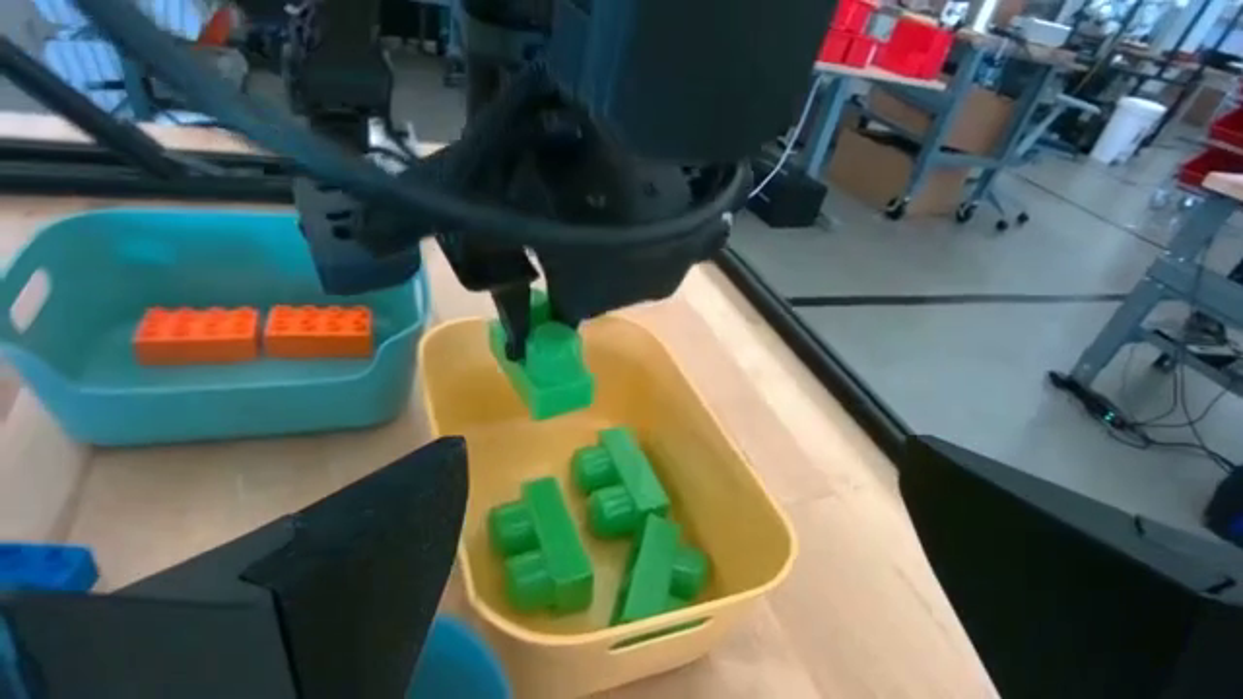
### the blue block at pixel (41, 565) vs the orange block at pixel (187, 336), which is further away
the orange block

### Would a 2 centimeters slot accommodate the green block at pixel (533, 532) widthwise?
no

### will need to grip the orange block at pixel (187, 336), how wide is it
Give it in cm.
3.5 centimeters

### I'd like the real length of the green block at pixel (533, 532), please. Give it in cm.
5.9 centimeters

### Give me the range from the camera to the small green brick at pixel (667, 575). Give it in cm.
29.9 centimeters

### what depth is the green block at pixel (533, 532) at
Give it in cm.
30.8 centimeters

